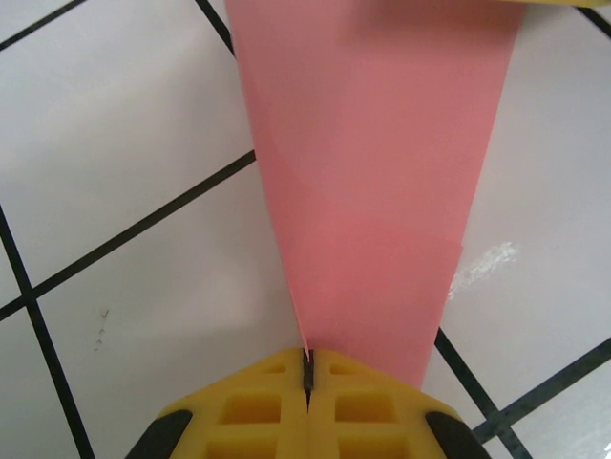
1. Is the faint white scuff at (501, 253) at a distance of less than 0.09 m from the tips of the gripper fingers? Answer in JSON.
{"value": true}
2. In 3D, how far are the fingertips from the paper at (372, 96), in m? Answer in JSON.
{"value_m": 0.083}
